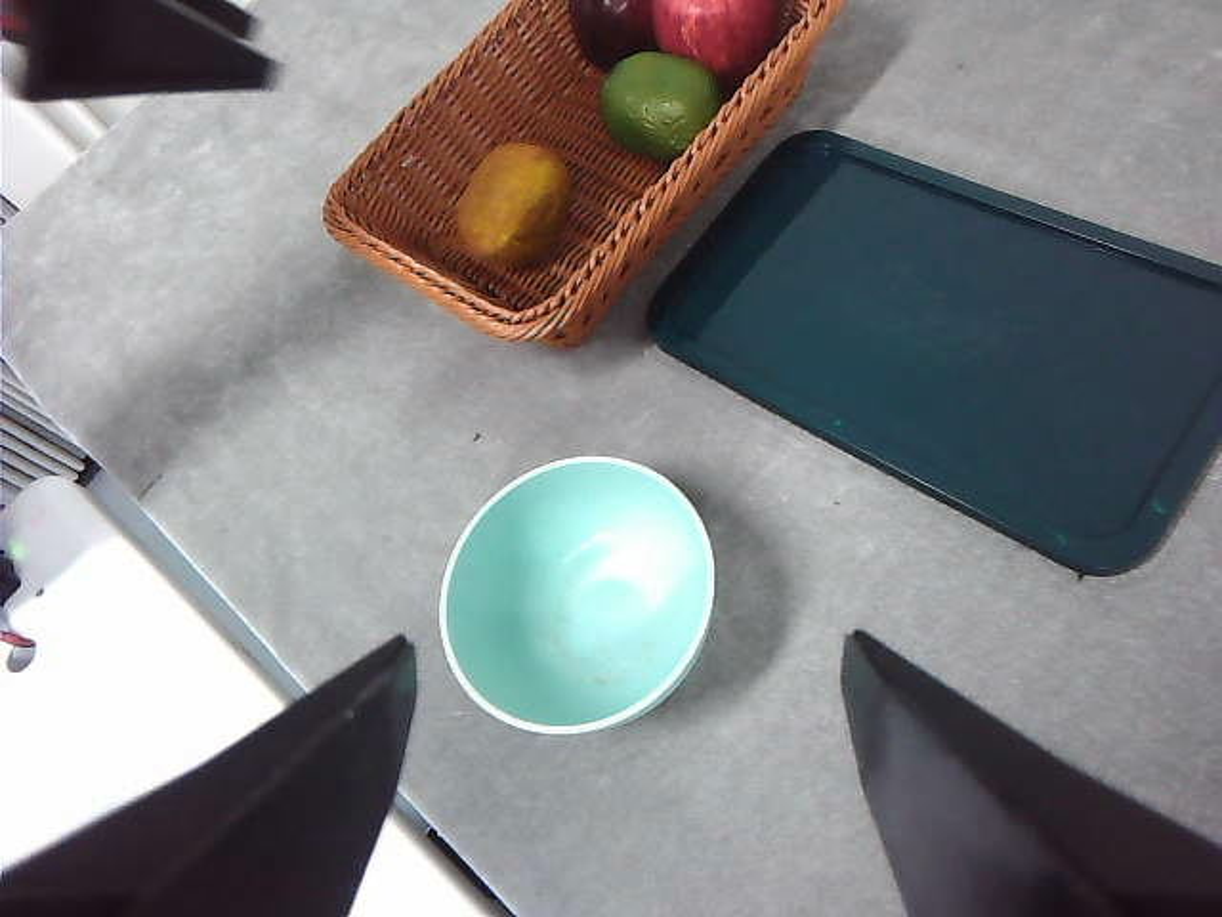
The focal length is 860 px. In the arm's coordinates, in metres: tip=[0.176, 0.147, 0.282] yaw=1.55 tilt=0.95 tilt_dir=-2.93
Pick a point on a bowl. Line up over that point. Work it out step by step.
Bowl: pixel (573, 593)
Going straight down, the gripper lands at: (823, 865)
Gap right in the image: about -0.102 m
Gap up in the image: about 0.116 m
Image right, in the arm's axes = (cos(yaw), sin(yaw)) = (cos(1.55), sin(1.55)) = (0.021, 1.000)
Image up, in the arm's axes = (-sin(yaw), cos(yaw)) = (-1.000, 0.021)
Move = gap right * image right + gap up * image up = -0.102 * (0.021, 1.000) + 0.116 * (-1.000, 0.021) = (-0.118, -0.100) m
Target = tip + move = (0.176, 0.147) + (-0.118, -0.100) = (0.058, 0.047) m
Length of the move = sqrt((-0.118)^2 + (-0.100)^2) = 0.155 m
Lined up before the move (within 0.02 m)? 0.155 >= 0.02, so no
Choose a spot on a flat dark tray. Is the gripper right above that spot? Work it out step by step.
Flat dark tray: pixel (957, 327)
Going straight down, the gripper lands at: (823, 865)
Gap right in the image: about 0.091 m
Gap up in the image: about 0.234 m
Image right, in the arm's axes = (cos(yaw), sin(yaw)) = (cos(1.55), sin(1.55)) = (0.021, 1.000)
Image up, in the arm's axes = (-sin(yaw), cos(yaw)) = (-1.000, 0.021)
Move = gap right * image right + gap up * image up = 0.091 * (0.021, 1.000) + 0.234 * (-1.000, 0.021) = (-0.232, 0.096) m
Target = tip + move = (0.176, 0.147) + (-0.232, 0.096) = (-0.056, 0.243) m
Length of the move = sqrt((-0.232)^2 + 0.096^2) = 0.251 m
Lined up (within 0.02 m)? 0.251 >= 0.02, so no
